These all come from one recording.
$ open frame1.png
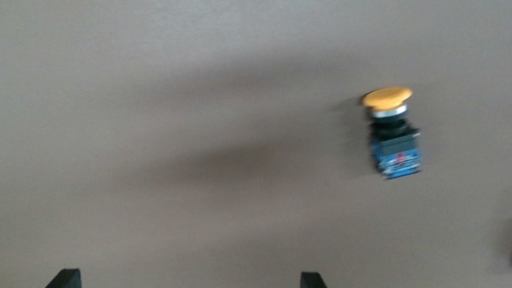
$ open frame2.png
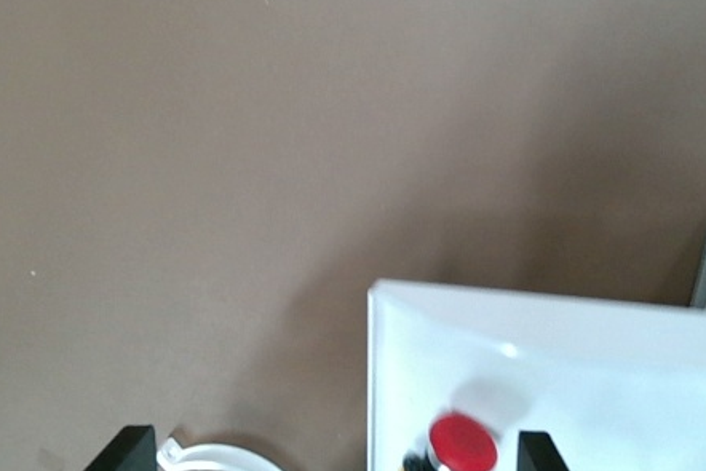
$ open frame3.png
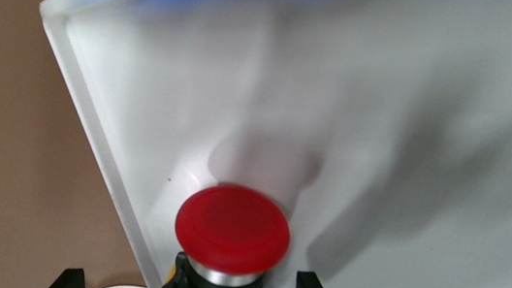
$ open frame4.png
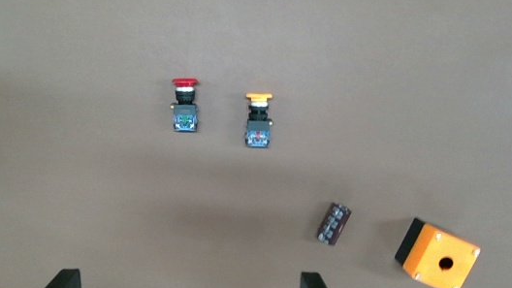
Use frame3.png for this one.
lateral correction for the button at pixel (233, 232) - Right by 0.016m
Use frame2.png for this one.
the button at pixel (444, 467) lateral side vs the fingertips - Right
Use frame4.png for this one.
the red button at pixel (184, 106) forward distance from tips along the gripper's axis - 0.401m
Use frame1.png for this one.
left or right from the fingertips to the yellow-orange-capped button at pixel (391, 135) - Right
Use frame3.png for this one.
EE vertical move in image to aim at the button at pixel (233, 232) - Up
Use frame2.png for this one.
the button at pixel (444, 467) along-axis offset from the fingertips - 0.130m
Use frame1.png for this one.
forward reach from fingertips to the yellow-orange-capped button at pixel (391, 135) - 0.181m
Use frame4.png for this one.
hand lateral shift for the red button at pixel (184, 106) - Left by 0.035m
